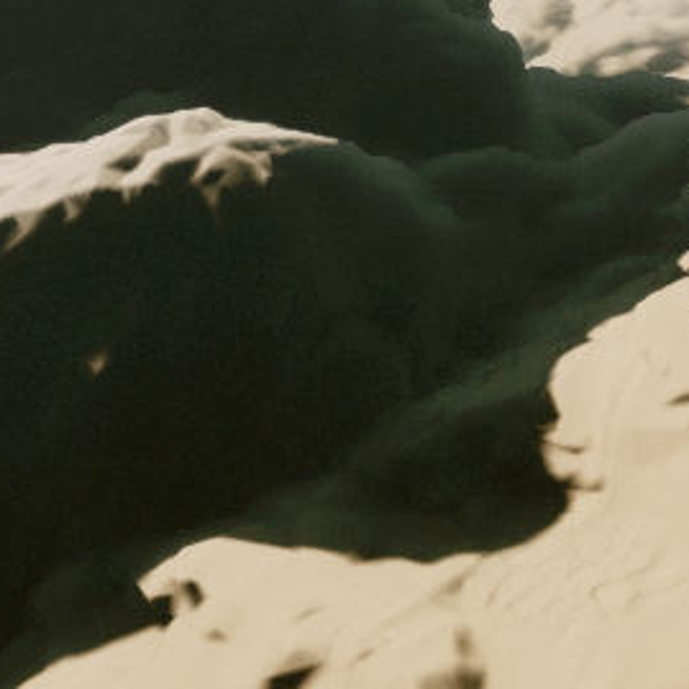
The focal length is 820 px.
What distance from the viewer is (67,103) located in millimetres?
23191

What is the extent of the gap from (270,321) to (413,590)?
5371 mm

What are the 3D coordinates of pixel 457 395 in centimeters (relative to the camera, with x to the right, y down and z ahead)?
(195, 75, 1428)

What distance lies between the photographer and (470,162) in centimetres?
2267

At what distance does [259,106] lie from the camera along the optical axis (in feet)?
83.3

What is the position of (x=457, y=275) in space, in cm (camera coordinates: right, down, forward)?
(275, -177, 1969)

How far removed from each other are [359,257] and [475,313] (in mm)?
3419

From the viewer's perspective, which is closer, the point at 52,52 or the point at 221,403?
the point at 221,403

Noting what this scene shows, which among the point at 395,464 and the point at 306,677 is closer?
the point at 306,677

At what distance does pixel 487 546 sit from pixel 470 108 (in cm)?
1804

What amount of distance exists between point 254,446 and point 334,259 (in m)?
4.35

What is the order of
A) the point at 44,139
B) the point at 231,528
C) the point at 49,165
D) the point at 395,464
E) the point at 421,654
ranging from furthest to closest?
the point at 44,139
the point at 49,165
the point at 395,464
the point at 231,528
the point at 421,654

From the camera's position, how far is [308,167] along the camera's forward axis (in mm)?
16894

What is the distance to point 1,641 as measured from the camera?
13.5 metres

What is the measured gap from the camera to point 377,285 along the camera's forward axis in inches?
688

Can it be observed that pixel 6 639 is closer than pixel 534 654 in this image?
No

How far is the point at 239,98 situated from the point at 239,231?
39.3 feet

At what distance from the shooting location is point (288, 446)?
14.3m

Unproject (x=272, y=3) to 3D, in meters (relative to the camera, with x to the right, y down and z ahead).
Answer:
(-2.58, -12.22, 27.75)

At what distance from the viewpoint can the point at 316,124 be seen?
1001 inches

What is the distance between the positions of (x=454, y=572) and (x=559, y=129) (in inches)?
1004

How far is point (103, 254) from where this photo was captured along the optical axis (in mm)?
14952

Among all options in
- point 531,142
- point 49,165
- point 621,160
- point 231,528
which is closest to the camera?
point 231,528
